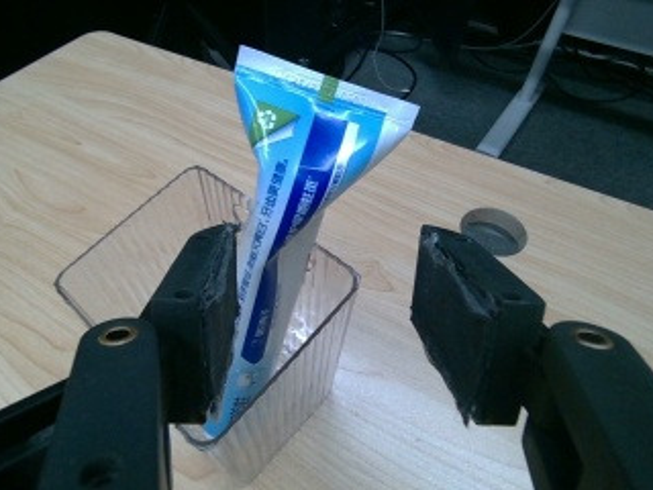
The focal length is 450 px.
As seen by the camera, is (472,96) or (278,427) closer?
(278,427)

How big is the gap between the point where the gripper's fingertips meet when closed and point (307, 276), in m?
0.096

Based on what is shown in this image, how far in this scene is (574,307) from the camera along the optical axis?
1.027 ft

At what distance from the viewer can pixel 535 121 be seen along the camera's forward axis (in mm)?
1511

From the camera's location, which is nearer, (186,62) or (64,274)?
(64,274)

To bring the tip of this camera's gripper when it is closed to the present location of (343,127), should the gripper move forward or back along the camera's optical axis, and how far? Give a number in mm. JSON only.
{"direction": "forward", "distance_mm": 22}

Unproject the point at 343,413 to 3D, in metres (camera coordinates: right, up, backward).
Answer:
(0.010, -0.099, -0.262)

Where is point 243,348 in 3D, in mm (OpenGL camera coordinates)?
(-33, -41, -175)

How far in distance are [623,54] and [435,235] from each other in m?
2.023

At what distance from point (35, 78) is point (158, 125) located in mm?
189

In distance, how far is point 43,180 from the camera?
379 mm

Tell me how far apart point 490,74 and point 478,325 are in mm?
1829

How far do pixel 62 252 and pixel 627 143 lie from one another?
5.357 ft

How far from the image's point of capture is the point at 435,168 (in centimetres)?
39.8

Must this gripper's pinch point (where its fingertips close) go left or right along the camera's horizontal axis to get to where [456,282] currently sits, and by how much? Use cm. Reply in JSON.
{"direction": "right", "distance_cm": 2.4}

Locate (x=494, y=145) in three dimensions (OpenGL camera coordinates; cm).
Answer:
(50.0, 29.7, -137.0)

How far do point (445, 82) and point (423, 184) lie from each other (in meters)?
1.416

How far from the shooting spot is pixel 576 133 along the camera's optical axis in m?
1.476

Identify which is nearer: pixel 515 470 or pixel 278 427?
pixel 278 427

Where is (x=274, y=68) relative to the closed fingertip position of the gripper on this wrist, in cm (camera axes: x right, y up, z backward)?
(-1.6, 6.0, -2.1)

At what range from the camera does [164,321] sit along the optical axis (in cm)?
7.0

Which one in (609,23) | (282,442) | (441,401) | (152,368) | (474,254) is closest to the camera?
(152,368)

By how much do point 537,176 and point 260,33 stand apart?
1.246 metres

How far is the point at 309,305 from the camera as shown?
22.3cm

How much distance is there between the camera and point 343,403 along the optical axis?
265 millimetres

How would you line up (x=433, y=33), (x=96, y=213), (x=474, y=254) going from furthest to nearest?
1. (x=433, y=33)
2. (x=96, y=213)
3. (x=474, y=254)

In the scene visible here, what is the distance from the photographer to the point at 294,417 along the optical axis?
0.742 ft
